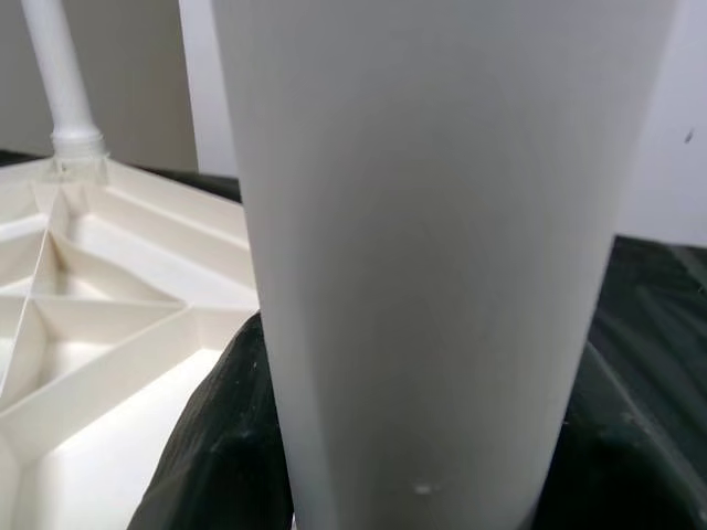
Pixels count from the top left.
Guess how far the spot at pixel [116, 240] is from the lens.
35.3cm from the camera.
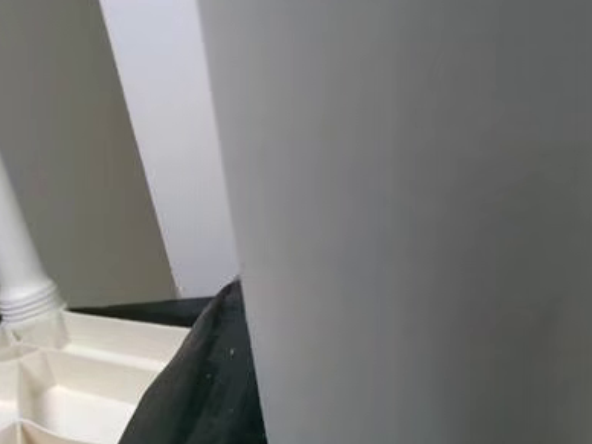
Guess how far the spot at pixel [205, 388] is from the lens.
6.5cm from the camera.
